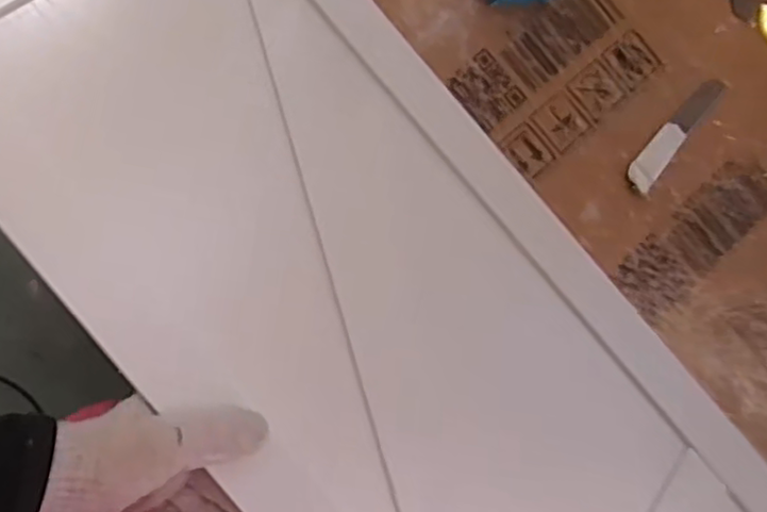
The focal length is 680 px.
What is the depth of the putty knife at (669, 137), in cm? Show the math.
Edge pixels: (715, 79), (632, 187)
Actual size parallel to the image plane ~ 11.2 cm
Apparent size = sqrt((715 - 632)**2 + (187 - 79)**2) = 136 px
Depth = focal length * actual size / apparent size = 680 * 11.2 / 136 = 56.0 cm
